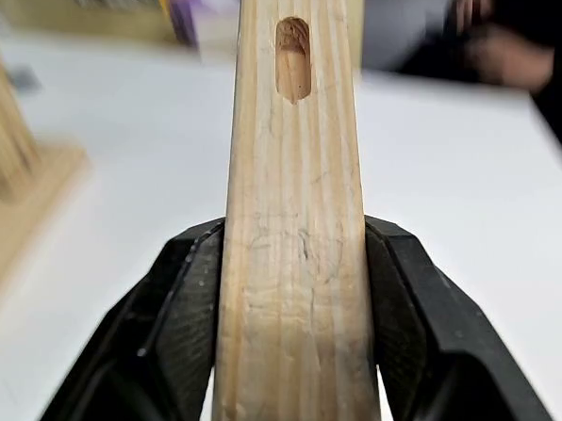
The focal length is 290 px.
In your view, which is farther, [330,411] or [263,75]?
[263,75]

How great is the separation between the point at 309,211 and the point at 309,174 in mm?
12

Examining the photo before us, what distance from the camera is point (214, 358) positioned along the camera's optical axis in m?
0.073

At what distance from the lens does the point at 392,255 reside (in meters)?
0.065

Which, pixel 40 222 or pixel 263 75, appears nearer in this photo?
pixel 263 75

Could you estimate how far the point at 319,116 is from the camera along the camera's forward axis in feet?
0.315

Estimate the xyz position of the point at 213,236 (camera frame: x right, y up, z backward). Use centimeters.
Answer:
(-1.8, -0.7, -7.8)

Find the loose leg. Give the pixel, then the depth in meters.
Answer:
(294, 168), 0.089 meters

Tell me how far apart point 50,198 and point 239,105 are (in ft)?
0.861

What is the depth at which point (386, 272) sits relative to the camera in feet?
0.217

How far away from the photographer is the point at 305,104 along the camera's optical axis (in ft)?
0.321

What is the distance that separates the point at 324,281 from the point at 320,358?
0.061 ft

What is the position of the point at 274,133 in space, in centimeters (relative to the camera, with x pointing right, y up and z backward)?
(-0.2, 2.5, -9.4)

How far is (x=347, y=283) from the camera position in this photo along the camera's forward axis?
0.075 metres

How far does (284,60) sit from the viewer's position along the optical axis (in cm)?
11.0

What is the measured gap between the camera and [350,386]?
2.62 inches

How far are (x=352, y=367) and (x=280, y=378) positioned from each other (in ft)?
0.057

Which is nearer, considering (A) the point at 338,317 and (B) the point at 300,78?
(A) the point at 338,317
